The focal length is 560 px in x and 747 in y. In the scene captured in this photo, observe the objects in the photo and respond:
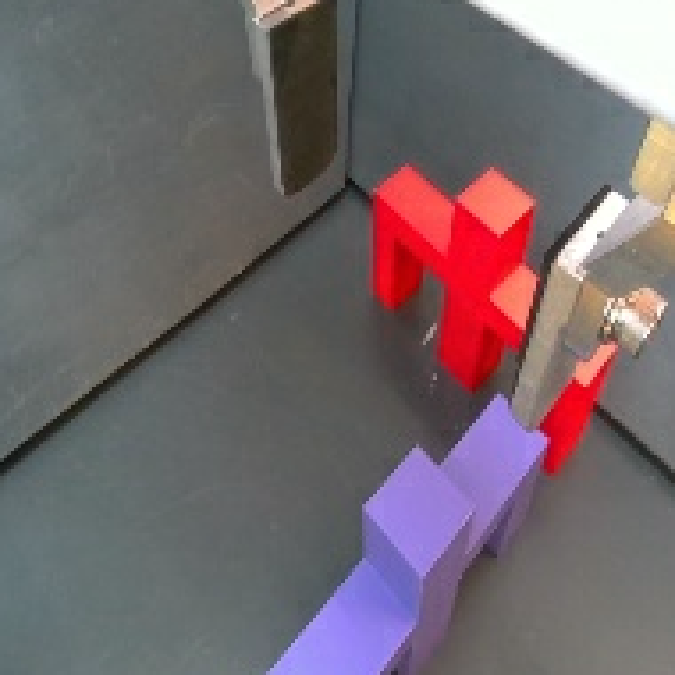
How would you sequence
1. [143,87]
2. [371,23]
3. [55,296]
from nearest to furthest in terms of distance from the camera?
[55,296], [143,87], [371,23]

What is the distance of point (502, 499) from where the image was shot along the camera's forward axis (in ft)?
0.791

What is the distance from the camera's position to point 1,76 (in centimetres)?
33.1

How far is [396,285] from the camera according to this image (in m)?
0.378

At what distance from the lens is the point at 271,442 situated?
1.117 feet

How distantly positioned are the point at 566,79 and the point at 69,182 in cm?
31.4

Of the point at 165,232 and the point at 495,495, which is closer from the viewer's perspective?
the point at 495,495

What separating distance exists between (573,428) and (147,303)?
0.884 ft

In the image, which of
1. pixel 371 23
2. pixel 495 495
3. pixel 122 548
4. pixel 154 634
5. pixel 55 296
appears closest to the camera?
pixel 495 495

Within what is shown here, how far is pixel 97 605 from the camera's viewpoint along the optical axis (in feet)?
0.967

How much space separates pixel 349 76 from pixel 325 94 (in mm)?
320

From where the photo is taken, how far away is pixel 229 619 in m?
0.288

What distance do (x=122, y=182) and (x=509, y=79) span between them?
25.9 cm

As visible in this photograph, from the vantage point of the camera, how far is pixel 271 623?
28.6cm

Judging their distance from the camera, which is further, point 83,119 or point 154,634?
point 83,119

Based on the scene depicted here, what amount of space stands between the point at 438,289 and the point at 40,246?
0.255 meters

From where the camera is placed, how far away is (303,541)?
308 millimetres

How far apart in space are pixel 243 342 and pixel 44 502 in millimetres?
137

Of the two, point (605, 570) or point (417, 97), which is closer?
point (605, 570)

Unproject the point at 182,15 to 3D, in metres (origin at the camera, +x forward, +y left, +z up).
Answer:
(0.378, 0.100, 0.158)

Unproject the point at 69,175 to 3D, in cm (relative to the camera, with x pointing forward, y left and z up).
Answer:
(34.8, 16.1, 7.3)

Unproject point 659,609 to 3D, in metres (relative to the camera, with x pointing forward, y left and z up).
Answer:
(0.277, -0.170, -0.108)

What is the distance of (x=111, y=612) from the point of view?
293 mm
